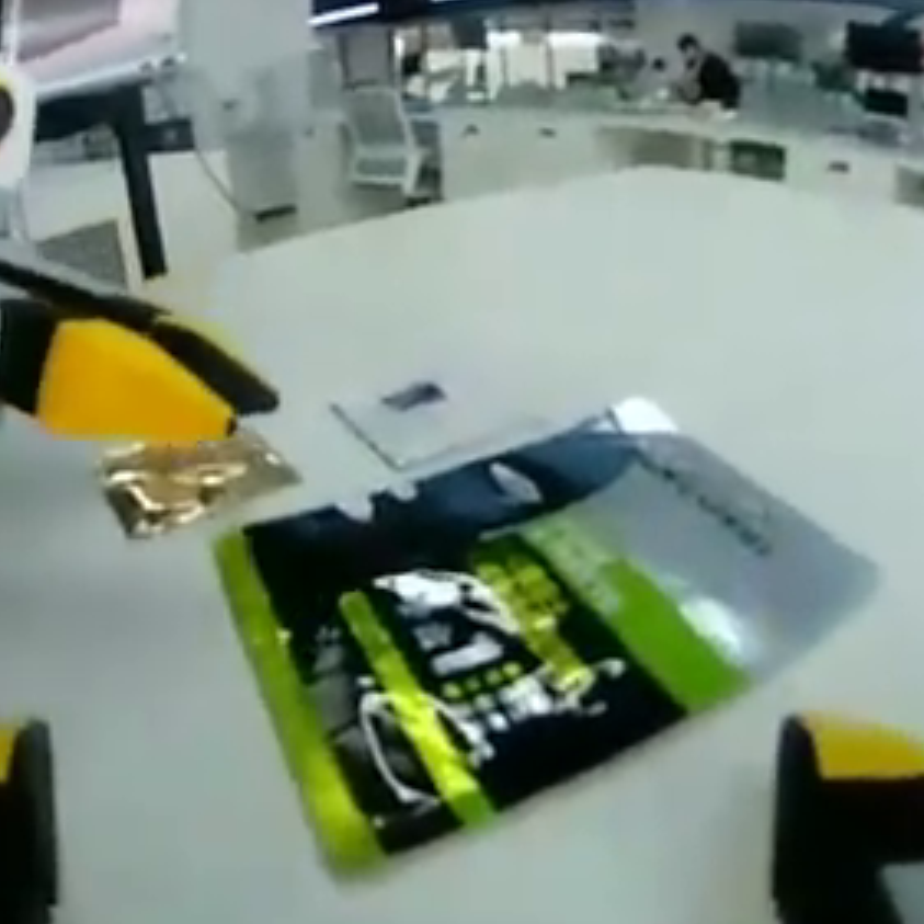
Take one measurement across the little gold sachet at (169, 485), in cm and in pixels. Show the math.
Real size ≈ 6.7 cm
Edges: (106, 501), (282, 457)
Size in pixels = √((282 − 106)² + (501 − 457)²) = 181 px
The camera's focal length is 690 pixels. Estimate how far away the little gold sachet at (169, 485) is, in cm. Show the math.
Distance from the camera = focal length × real size ÷ size in pixels = 690 × 6.7 ÷ 181 = 25.5 cm
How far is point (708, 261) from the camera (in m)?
0.47
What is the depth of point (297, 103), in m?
3.69
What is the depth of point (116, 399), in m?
0.17
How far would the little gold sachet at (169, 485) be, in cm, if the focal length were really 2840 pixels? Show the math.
Distance from the camera = focal length × real size ÷ size in pixels = 2840 × 6.7 ÷ 181 = 105.1 cm
